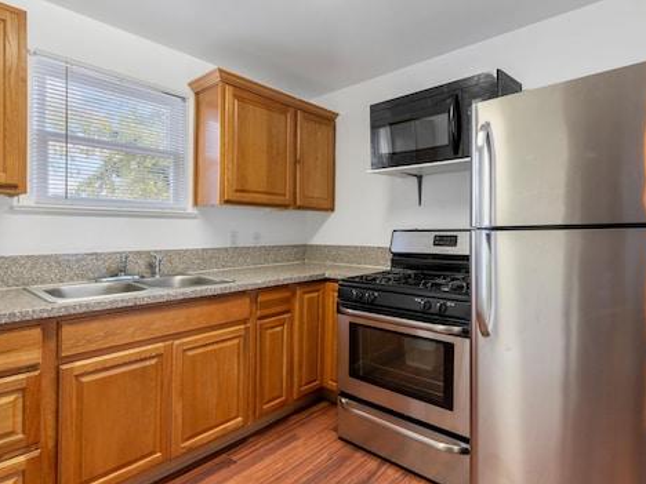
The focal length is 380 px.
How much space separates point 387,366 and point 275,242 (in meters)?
1.46

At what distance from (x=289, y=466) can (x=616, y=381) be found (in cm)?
153

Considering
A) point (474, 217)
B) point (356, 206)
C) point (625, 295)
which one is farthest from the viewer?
point (356, 206)

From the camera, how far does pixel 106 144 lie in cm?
214

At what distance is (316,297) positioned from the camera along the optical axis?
2608 millimetres

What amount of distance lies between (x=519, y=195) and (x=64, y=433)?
2.05 meters

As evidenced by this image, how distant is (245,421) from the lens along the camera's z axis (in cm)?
218

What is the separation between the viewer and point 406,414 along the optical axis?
2001 millimetres

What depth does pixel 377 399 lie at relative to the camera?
212 centimetres

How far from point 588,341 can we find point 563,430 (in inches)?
13.9

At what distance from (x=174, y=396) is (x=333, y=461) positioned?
923 mm

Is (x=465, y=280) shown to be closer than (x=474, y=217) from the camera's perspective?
No

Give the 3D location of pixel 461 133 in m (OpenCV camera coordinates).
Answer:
(0.77, -0.62, 2.12)

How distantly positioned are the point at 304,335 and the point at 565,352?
150 centimetres

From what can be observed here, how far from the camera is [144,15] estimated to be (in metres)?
2.05

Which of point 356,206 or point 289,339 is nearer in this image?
point 289,339

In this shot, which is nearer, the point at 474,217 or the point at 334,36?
the point at 474,217

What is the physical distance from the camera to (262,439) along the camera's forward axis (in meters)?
2.27

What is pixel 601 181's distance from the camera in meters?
1.34

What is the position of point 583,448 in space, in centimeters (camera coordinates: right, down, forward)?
(93, 74, 142)

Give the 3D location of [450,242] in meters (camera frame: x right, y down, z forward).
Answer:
(0.81, 0.00, 2.46)

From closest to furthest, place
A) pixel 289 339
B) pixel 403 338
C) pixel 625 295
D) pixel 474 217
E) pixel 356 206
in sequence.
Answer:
1. pixel 625 295
2. pixel 474 217
3. pixel 403 338
4. pixel 289 339
5. pixel 356 206

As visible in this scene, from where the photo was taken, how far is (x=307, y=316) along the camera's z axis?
254 cm
